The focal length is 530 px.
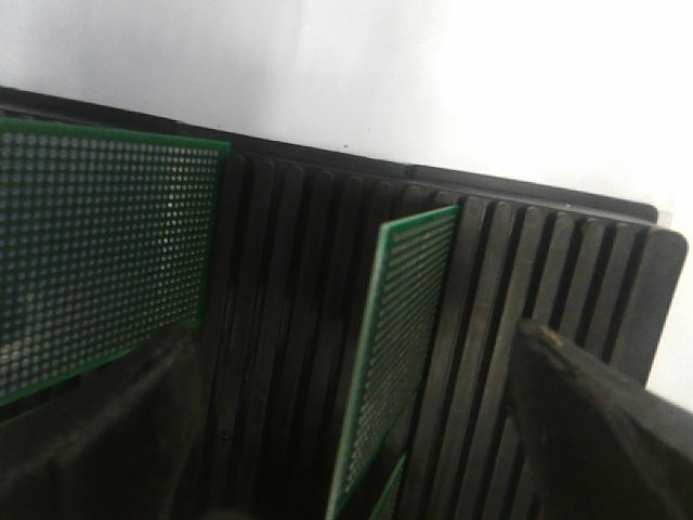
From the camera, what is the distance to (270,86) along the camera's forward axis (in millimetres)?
198

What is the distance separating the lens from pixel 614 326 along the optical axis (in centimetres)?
17.0

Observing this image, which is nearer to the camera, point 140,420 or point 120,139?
point 140,420

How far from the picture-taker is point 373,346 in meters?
0.104

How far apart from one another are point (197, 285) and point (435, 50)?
4.69 inches

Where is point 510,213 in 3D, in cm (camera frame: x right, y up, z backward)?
(5.1, 0.7, -16.6)

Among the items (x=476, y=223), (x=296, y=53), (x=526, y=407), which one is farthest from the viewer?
(x=296, y=53)

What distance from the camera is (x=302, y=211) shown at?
16.9 cm

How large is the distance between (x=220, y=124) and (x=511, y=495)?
0.543 feet

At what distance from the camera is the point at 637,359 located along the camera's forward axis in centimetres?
17.0

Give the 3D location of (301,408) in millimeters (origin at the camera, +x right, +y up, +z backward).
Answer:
(-15, -57, -177)

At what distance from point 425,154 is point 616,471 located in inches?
5.50

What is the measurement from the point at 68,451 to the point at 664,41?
0.220 metres

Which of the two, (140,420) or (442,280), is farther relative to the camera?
(442,280)

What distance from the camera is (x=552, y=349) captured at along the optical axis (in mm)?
96

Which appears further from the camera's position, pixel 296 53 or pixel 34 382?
pixel 296 53

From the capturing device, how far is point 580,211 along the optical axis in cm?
16.9

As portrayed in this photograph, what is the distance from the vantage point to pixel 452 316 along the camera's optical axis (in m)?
0.171

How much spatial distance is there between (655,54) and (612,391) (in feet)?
0.532

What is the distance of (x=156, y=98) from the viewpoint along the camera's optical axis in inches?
7.86

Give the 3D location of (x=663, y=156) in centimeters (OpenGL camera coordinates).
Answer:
(11.6, 2.9, -19.7)

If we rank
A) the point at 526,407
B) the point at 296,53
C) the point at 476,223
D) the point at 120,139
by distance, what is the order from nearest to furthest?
the point at 526,407 → the point at 120,139 → the point at 476,223 → the point at 296,53

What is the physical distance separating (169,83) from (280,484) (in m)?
0.148
